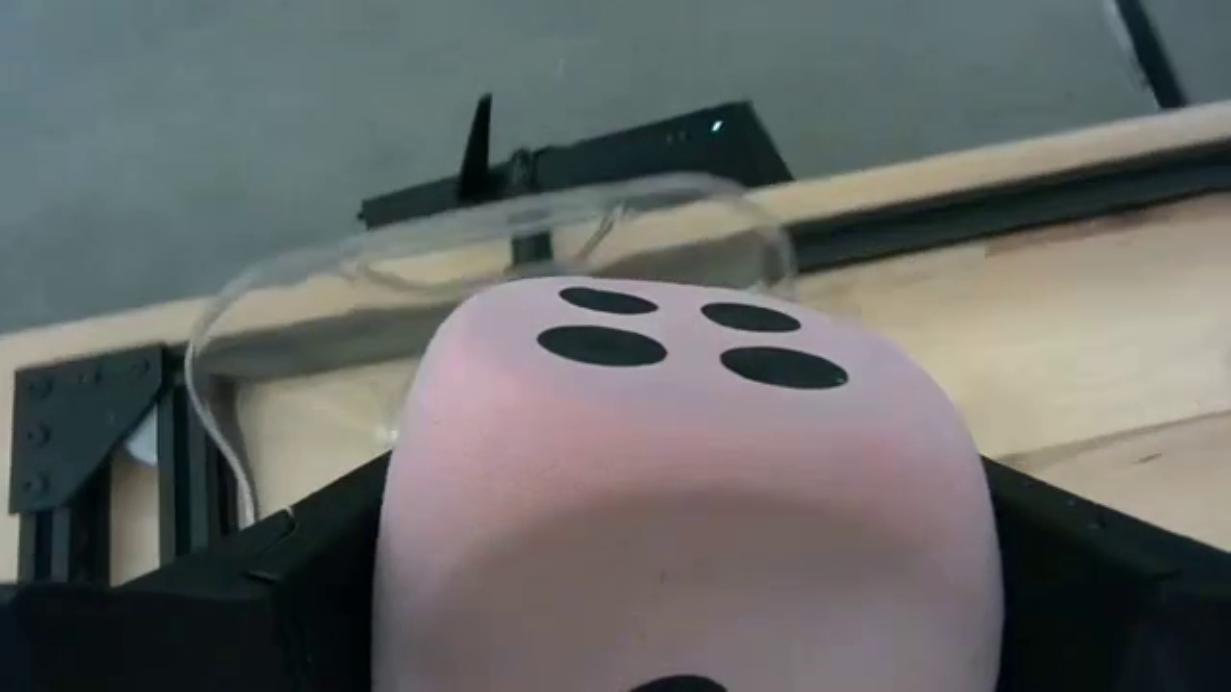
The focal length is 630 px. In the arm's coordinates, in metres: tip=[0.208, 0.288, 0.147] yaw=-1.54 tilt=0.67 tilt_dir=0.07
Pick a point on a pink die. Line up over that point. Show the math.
Pink die: at (683, 504)
Where the gripper would land: (677, 460)
Error right in the image ≈ -0.002 m
Error up in the image ≈ -0.012 m
Image right, in the arm's axes = (cos(yaw), sin(yaw)) = (cos(-1.54), sin(-1.54)) = (0.031, -1.000)
Image up, in the arm's axes = (-sin(yaw), cos(yaw)) = (1.000, 0.031)
Move = error right × image right + error up × image up = -0.002 × (0.031, -1.000) + (-0.012) × (1.000, 0.031) = (-0.012, 0.002) m
Target = tip + move = (0.208, 0.288) + (-0.012, 0.002) = (0.196, 0.290) m
Length of the move = √((-0.012)² + 0.002²) = 0.012 m
Lined up to begin with (within 0.02 m)? 0.012 < 0.02, so yes
